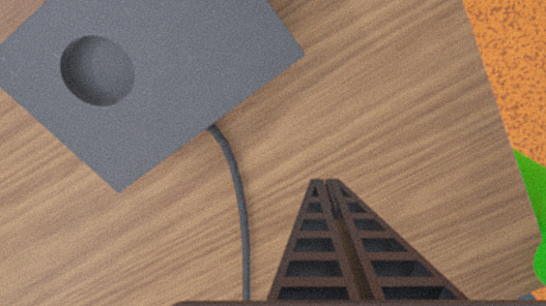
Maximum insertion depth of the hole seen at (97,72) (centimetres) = 1.1
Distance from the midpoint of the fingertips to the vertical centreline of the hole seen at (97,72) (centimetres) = 11.2
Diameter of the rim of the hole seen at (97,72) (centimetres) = 3.7
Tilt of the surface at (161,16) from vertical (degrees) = 90
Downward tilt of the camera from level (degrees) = 62
